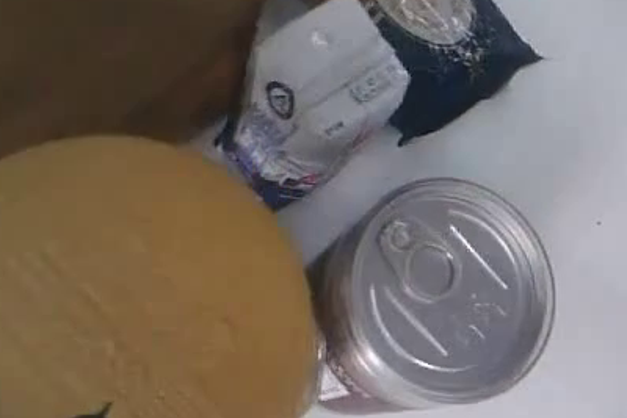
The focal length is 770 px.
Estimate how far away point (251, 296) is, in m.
0.187
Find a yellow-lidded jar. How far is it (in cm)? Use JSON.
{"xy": [96, 318], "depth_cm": 17.4}
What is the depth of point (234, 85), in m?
0.317
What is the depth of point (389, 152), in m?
0.389
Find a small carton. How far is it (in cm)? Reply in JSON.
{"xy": [315, 83], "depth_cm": 26.7}
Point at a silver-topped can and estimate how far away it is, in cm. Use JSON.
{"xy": [449, 295], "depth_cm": 25.0}
